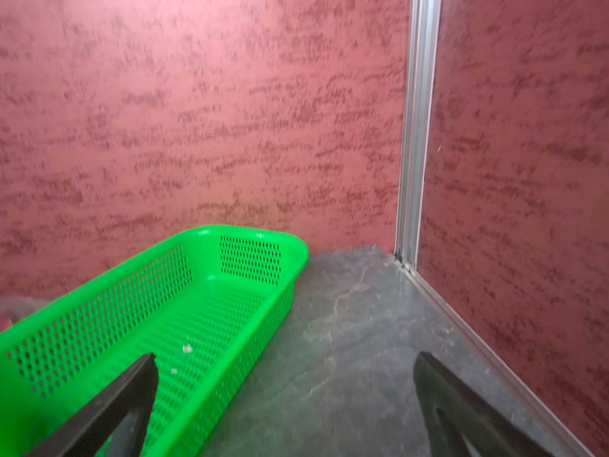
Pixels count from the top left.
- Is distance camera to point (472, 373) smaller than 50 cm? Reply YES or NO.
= YES
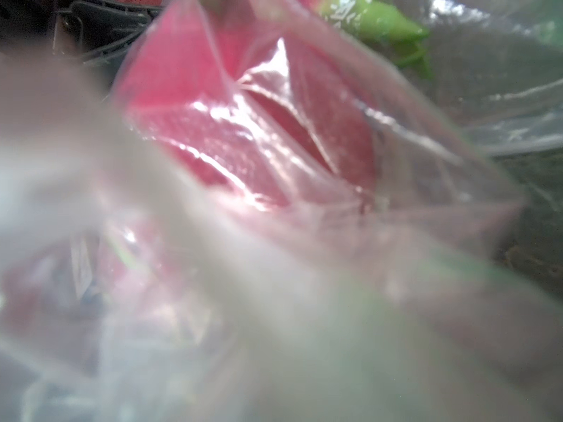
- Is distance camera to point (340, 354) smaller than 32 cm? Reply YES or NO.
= YES
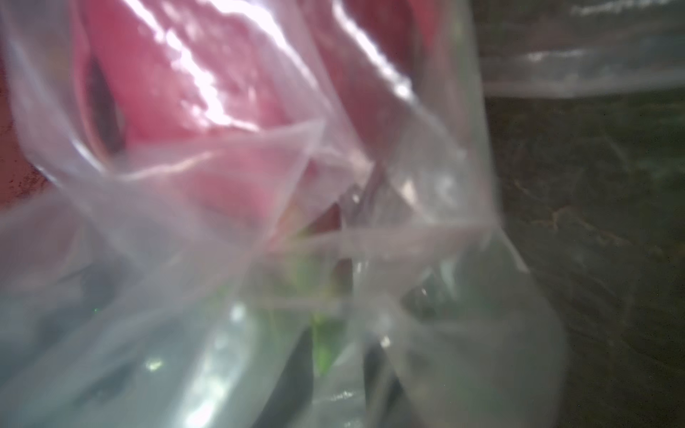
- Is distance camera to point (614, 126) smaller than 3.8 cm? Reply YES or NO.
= NO
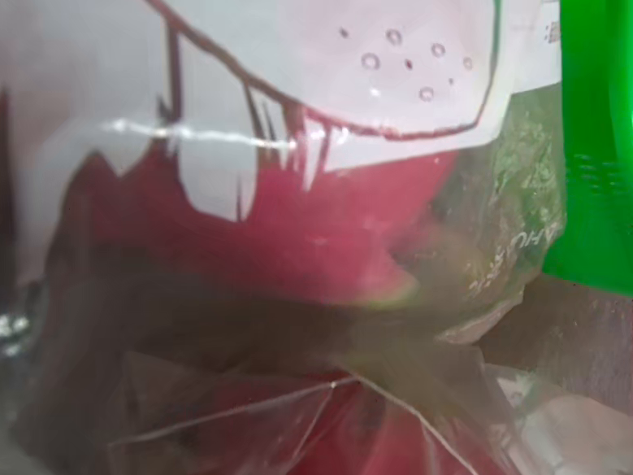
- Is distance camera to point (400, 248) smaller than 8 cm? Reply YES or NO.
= NO
